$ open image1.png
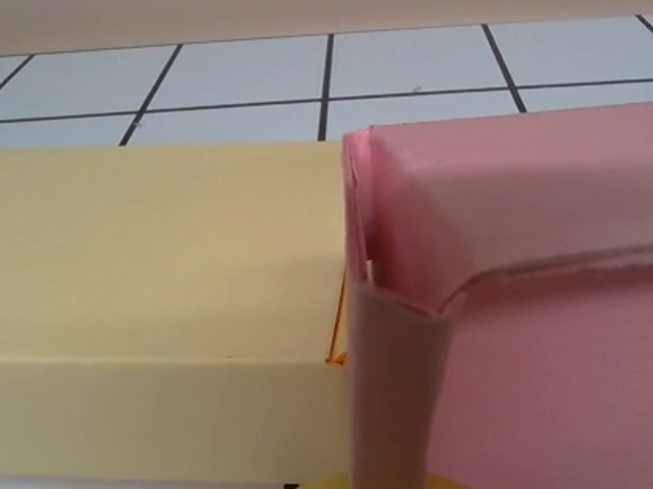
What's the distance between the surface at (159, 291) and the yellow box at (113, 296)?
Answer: 0.5 inches
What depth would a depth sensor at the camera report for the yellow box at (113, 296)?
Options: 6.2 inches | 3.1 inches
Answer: 6.2 inches
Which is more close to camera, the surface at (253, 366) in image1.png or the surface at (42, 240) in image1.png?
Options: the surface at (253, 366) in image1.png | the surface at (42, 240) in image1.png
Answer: the surface at (253, 366) in image1.png
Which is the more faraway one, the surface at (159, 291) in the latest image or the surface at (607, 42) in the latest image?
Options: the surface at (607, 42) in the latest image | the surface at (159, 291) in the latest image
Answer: the surface at (607, 42) in the latest image
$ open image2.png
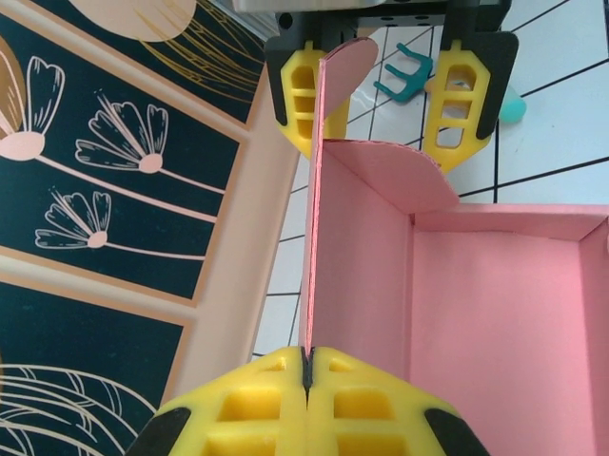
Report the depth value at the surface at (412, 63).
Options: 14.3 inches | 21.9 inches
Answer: 21.9 inches
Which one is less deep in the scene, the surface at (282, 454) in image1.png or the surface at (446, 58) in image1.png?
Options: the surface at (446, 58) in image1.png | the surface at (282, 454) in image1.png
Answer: the surface at (282, 454) in image1.png
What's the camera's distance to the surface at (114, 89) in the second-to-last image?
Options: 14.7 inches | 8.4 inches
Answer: 14.7 inches
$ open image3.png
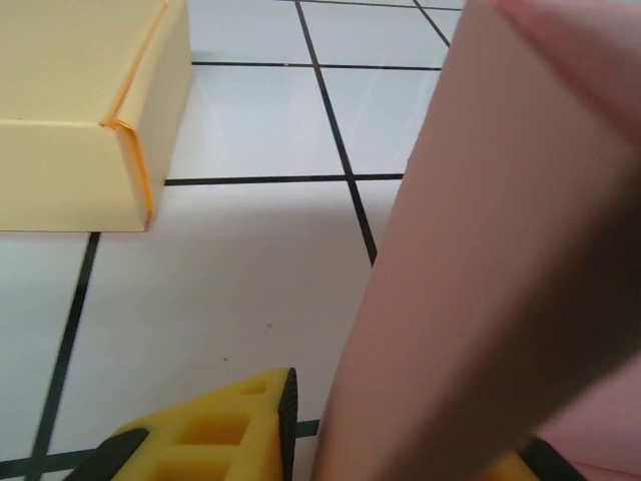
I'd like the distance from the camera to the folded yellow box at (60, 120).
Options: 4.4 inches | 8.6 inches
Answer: 4.4 inches
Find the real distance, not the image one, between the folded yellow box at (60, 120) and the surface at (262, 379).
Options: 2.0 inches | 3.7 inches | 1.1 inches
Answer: 3.7 inches
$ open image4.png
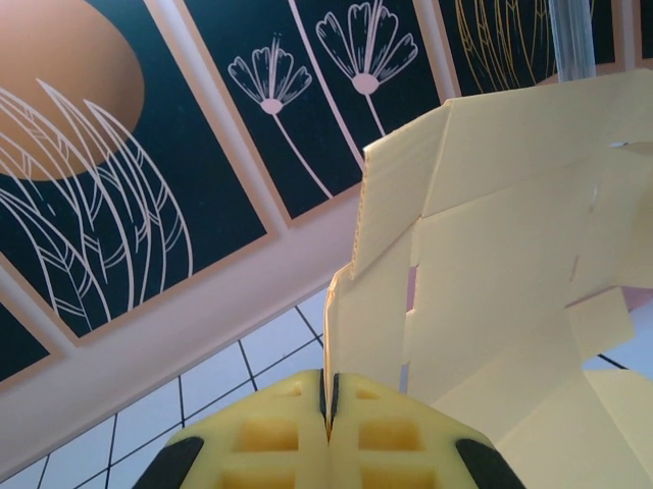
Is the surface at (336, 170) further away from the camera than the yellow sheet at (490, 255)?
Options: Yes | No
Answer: Yes
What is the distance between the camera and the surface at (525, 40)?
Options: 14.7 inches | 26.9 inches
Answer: 26.9 inches
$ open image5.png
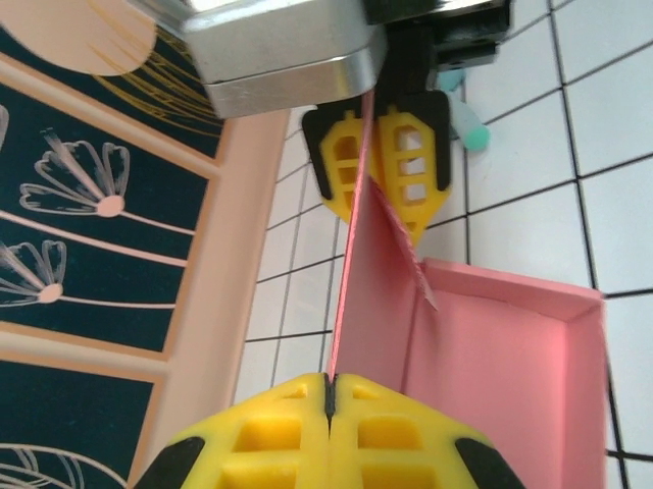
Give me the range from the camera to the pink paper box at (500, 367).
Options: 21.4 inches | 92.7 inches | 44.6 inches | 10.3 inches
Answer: 10.3 inches
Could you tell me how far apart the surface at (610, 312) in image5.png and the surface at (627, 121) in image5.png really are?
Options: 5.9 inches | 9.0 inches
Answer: 5.9 inches
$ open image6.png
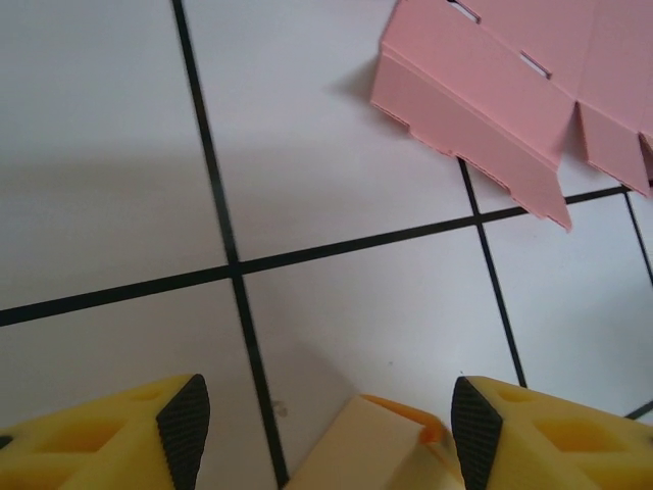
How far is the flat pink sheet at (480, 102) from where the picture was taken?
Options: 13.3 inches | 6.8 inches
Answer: 6.8 inches
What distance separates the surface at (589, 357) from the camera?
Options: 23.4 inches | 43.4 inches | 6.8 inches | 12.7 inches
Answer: 6.8 inches
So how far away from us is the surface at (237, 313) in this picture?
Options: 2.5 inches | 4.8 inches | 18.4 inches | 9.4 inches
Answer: 4.8 inches
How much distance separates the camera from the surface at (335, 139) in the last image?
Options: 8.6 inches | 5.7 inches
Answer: 5.7 inches
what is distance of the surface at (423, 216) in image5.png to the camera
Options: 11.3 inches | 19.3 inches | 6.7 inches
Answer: 6.7 inches
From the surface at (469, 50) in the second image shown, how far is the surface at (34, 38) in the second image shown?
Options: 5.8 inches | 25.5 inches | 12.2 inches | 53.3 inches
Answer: 25.5 inches
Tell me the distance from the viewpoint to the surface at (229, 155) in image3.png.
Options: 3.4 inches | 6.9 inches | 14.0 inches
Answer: 6.9 inches
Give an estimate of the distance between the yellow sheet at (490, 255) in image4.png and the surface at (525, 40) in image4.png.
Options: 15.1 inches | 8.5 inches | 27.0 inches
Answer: 27.0 inches
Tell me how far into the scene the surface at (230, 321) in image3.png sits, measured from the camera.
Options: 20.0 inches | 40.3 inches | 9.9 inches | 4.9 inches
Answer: 4.9 inches
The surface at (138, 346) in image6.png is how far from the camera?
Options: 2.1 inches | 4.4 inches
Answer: 4.4 inches
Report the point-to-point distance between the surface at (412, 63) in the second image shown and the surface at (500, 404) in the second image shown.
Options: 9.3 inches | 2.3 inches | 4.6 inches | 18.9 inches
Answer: 18.9 inches
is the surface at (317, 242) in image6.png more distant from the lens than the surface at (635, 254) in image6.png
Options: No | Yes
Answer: No
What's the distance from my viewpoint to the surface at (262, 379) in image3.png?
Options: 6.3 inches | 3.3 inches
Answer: 3.3 inches
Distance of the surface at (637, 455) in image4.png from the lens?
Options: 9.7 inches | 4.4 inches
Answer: 9.7 inches
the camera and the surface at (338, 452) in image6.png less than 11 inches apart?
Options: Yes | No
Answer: Yes
